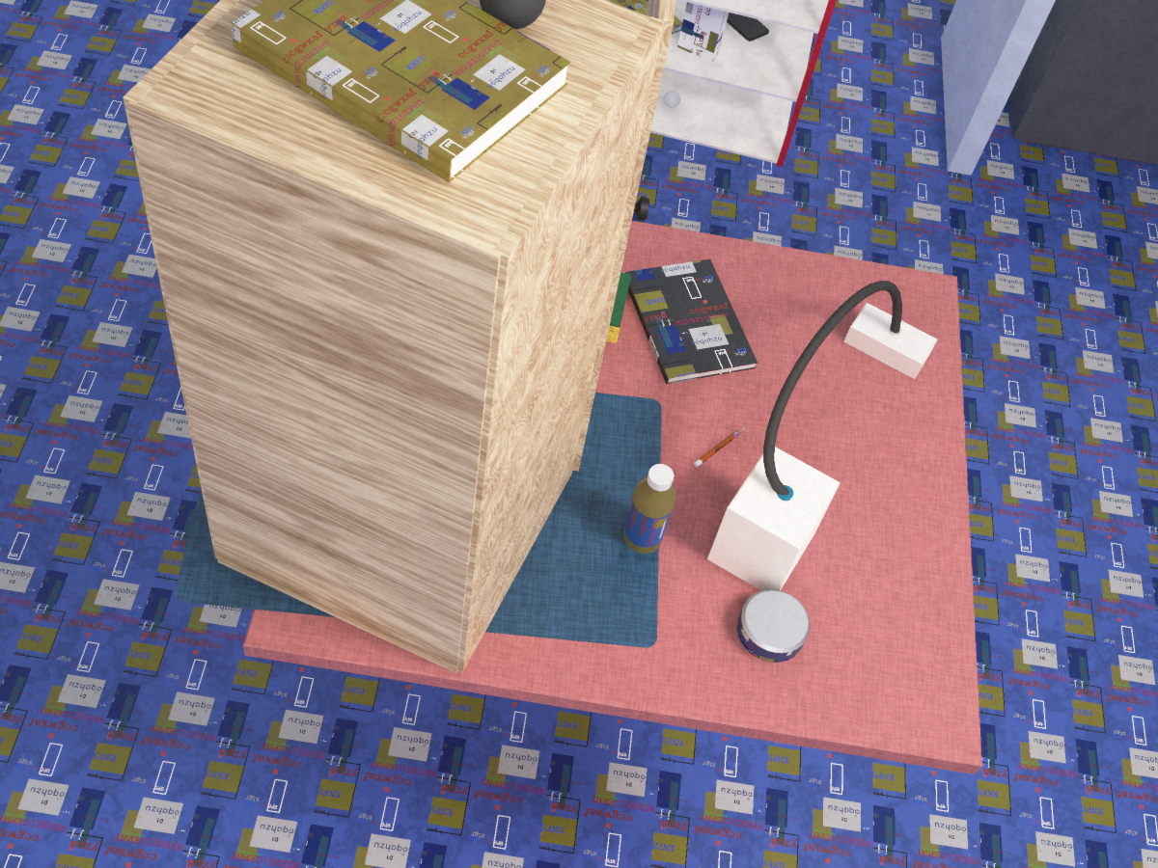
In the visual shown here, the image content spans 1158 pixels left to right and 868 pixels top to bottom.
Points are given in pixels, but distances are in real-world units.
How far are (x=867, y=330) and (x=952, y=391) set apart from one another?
0.488 ft

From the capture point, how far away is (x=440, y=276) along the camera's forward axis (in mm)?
1065

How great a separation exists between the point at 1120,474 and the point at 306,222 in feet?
7.70

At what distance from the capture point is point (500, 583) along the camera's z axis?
1.60 m

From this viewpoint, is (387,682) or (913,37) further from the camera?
(913,37)

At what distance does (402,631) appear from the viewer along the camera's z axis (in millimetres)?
1581

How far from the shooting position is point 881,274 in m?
2.05

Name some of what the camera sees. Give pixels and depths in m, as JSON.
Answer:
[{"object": "book", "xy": [408, 70], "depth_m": 1.089}, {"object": "pen", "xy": [718, 447], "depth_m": 1.827}]

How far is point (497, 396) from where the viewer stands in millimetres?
1179

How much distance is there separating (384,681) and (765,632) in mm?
1050

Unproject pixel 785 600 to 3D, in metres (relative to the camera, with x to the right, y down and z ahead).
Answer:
(0.250, 0.202, 1.674)

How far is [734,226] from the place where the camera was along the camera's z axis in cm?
325.6

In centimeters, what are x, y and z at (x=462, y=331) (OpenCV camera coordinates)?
(-9.3, -8.2, 110.6)

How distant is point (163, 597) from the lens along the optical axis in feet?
8.34

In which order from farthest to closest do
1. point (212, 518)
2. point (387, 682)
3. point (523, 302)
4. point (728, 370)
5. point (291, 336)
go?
point (387, 682), point (728, 370), point (212, 518), point (291, 336), point (523, 302)

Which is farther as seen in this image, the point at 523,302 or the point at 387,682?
the point at 387,682

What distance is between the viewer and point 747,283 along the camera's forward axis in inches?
79.17

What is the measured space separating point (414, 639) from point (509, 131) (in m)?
0.70
